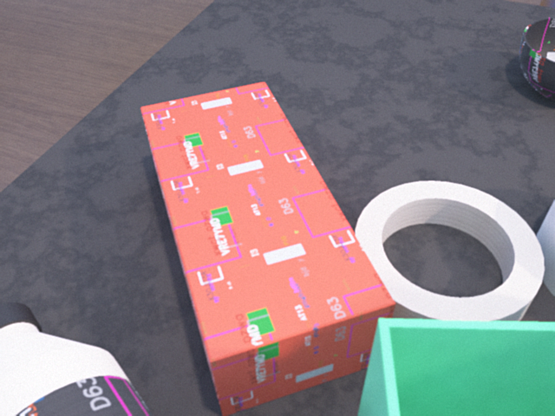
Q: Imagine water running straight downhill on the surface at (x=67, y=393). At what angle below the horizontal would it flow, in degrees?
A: About 20 degrees
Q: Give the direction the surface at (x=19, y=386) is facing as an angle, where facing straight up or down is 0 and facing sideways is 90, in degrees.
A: About 1 degree
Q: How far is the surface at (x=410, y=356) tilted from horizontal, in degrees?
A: About 90 degrees
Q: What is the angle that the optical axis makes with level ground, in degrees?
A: About 46 degrees
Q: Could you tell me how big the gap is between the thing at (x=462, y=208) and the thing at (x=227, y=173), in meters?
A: About 0.009 m
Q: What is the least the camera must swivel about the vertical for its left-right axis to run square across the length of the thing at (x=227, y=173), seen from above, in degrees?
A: About 18 degrees
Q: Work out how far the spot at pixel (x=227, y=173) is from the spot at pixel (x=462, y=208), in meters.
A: About 0.151 m
